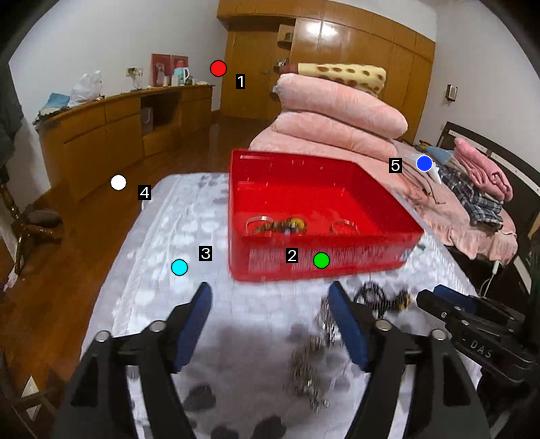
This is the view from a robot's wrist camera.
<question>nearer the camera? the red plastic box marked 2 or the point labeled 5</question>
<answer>Weighing the red plastic box marked 2 against the point labeled 5 for camera distance, the nearer is the red plastic box marked 2.</answer>
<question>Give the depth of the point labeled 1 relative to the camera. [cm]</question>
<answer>From the viewpoint of this photo, the point labeled 1 is 283 centimetres away.</answer>
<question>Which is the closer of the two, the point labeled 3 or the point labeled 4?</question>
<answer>Between the point labeled 4 and the point labeled 3, the nearer to the camera turns out to be the point labeled 3.</answer>
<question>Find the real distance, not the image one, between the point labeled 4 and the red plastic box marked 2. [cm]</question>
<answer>In the real scene, the point labeled 4 and the red plastic box marked 2 are separated by 160 centimetres, point to point.</answer>
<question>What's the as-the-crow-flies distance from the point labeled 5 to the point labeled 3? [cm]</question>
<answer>From the point labeled 5 to the point labeled 3 it is 125 centimetres.</answer>
